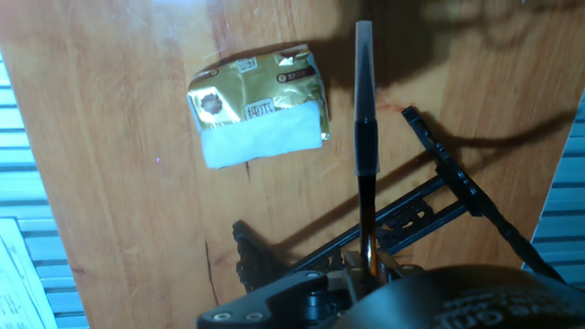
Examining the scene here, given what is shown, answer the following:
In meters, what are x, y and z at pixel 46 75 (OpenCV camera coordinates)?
(-0.244, -0.088, 0.401)

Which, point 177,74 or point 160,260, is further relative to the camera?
point 160,260

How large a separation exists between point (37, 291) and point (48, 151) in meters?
0.208

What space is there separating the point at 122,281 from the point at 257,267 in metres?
0.189

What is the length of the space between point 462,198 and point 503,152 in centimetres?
15.9

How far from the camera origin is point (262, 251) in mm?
514

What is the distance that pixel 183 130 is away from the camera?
441 millimetres

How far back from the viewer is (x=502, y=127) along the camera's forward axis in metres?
0.482

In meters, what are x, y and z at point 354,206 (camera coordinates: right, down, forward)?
(0.070, 0.051, 0.516)

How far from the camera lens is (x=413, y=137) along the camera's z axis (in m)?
0.476

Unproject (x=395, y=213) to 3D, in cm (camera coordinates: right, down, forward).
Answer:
(9.9, 4.8, 42.2)

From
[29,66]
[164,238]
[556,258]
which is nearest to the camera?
[29,66]

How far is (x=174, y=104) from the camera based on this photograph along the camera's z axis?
427 millimetres

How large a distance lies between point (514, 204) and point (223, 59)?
0.408 m

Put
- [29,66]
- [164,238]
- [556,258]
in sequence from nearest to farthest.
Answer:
[29,66]
[164,238]
[556,258]

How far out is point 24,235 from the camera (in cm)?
48.8

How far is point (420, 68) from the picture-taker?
1.434ft

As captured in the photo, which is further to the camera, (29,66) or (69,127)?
(69,127)

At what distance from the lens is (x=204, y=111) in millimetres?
377

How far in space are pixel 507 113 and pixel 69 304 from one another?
0.595 metres

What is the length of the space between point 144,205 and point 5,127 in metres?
0.159

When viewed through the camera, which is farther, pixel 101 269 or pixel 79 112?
pixel 101 269

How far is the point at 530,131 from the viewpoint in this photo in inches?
19.21
